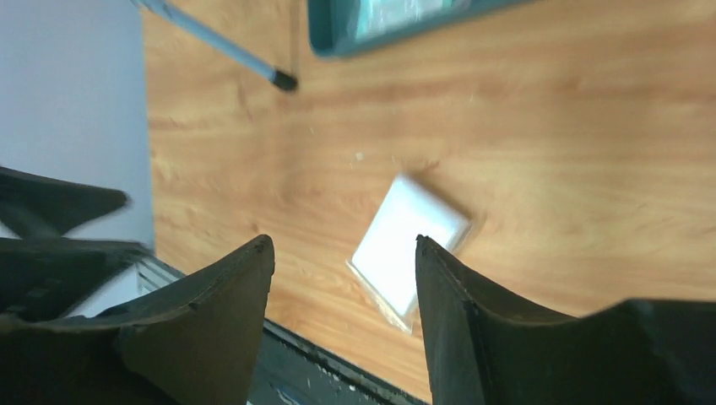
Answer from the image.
greater camera distance (the surface at (x=639, y=92), the surface at (x=499, y=255)) ... the surface at (x=499, y=255)
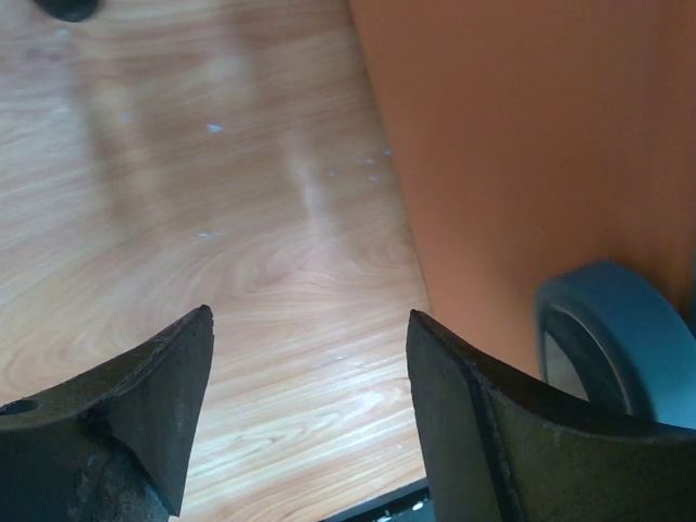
greater camera distance (the surface at (x=158, y=356), the surface at (x=338, y=144)) ... the surface at (x=338, y=144)
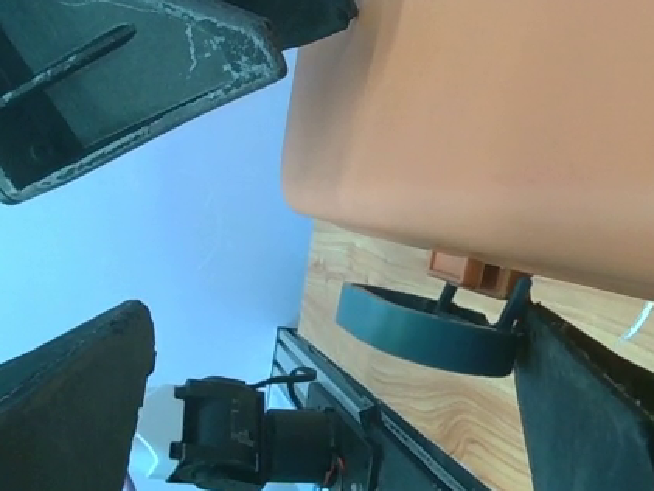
greater camera distance (the surface at (x=443, y=232), the surface at (x=348, y=488)) ... the surface at (x=348, y=488)
